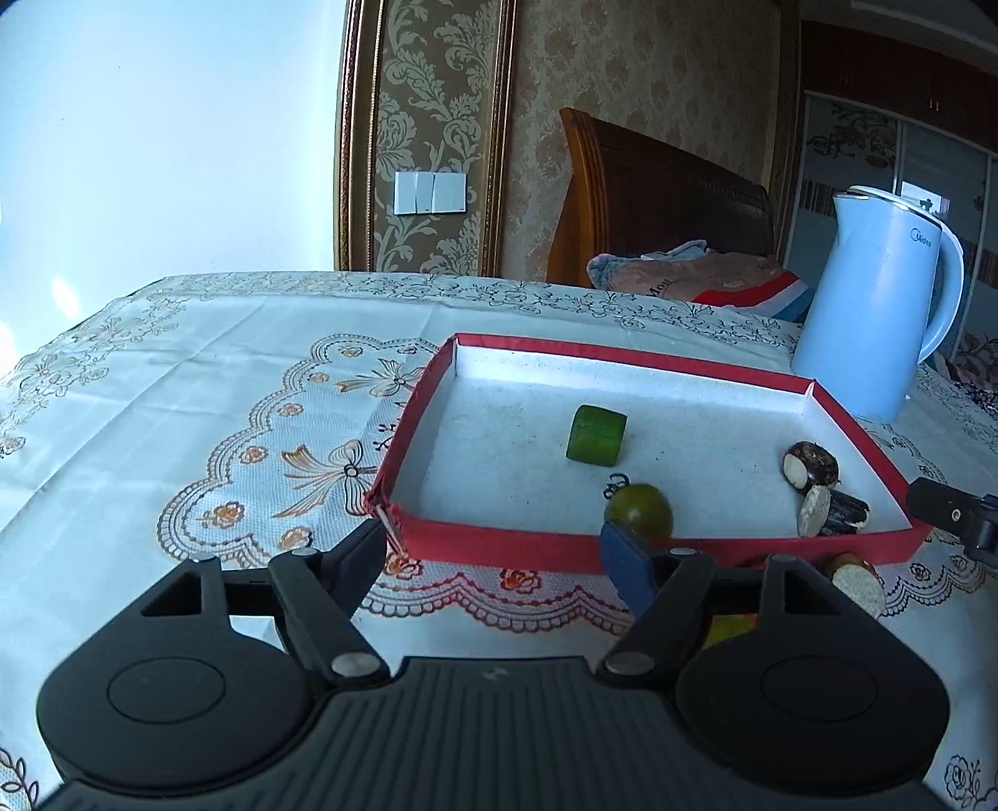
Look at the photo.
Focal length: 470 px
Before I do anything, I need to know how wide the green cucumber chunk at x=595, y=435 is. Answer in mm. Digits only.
30
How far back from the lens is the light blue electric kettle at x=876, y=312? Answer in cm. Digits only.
34.1
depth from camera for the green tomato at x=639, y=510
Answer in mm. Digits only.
196
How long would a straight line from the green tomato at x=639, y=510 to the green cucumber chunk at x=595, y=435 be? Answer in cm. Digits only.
6.9
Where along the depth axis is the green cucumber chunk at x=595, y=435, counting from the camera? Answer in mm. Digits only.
258
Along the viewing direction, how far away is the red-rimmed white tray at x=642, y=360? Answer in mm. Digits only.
347
